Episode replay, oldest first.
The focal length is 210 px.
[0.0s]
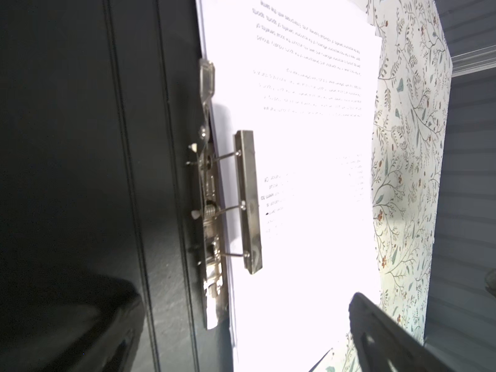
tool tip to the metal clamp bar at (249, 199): 1.8 inches.
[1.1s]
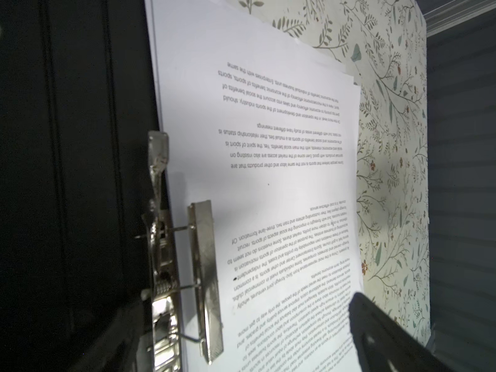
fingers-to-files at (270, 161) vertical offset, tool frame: Up 1.4 inches.
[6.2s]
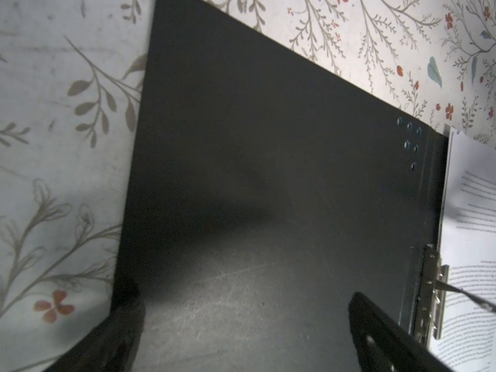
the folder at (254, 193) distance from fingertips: 2.1 inches.
